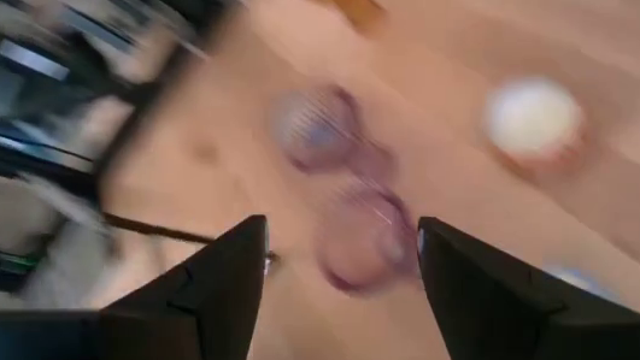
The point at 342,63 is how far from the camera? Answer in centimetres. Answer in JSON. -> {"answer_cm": 41}
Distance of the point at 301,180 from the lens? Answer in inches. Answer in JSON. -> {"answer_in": 16}
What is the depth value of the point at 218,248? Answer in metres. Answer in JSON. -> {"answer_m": 0.08}
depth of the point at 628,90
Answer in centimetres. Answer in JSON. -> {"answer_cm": 25}
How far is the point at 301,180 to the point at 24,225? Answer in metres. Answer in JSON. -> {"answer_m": 0.61}
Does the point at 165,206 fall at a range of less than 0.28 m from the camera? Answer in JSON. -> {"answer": false}
